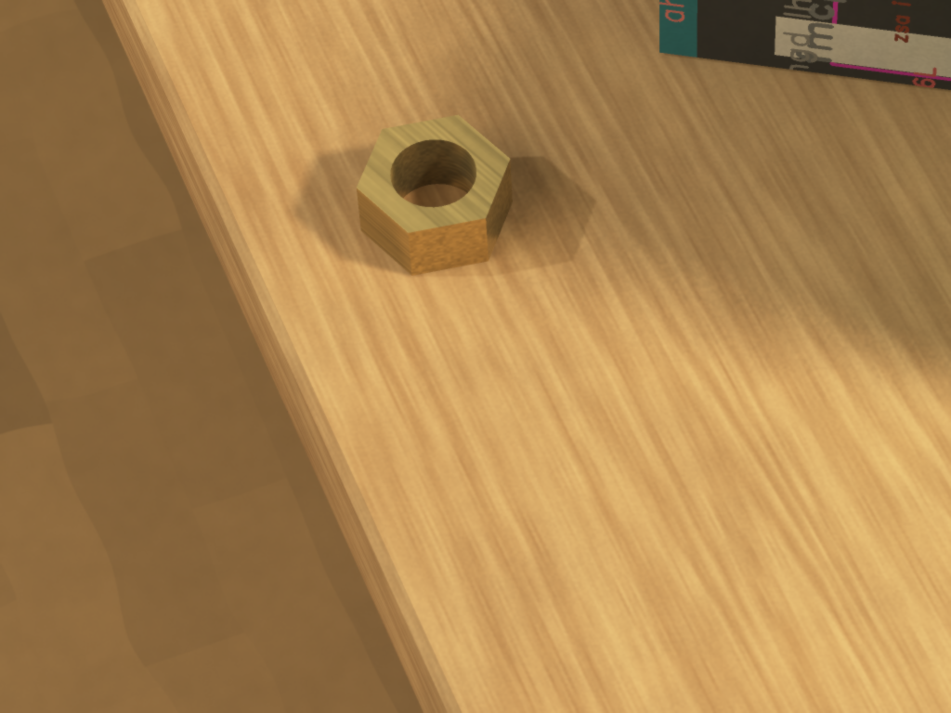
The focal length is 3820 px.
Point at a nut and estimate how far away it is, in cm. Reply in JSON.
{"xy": [432, 163], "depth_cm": 73.0}
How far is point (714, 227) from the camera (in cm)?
72.7
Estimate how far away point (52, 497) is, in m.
1.561
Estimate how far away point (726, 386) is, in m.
0.705
